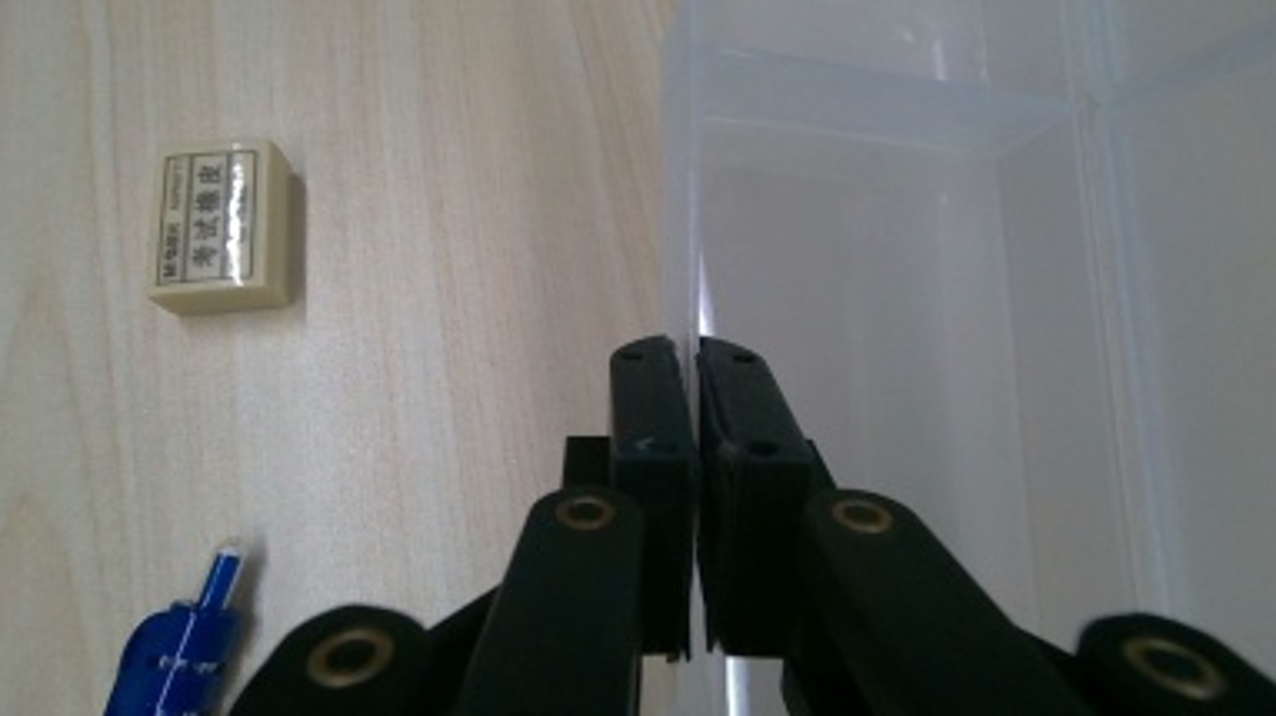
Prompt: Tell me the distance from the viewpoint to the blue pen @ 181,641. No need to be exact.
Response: 12 centimeters, roughly.

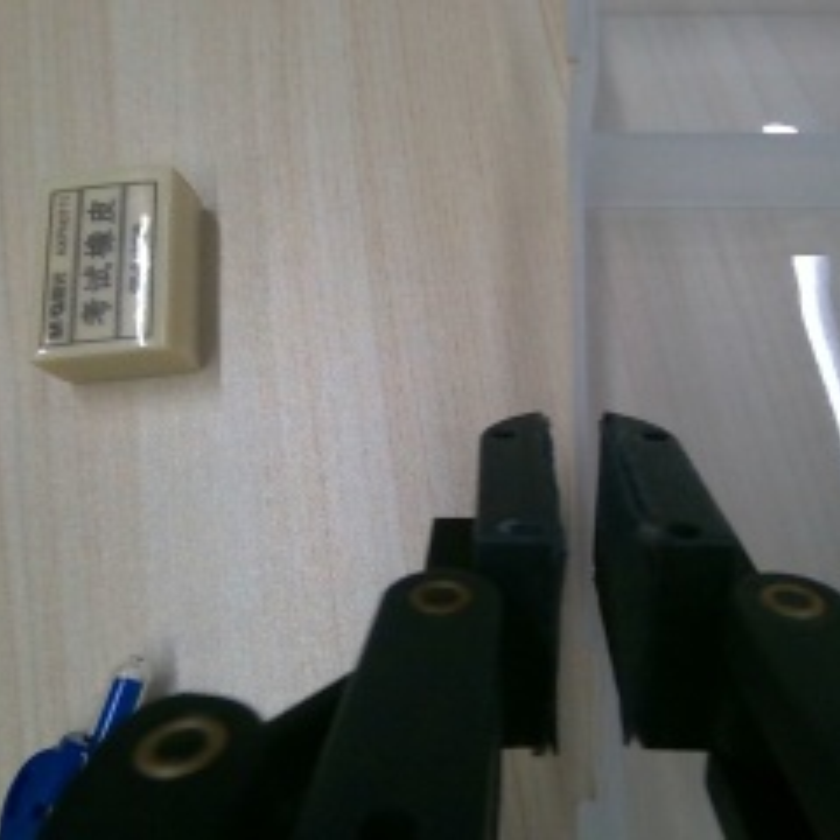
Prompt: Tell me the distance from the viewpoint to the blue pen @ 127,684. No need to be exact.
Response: 11 centimeters, roughly.

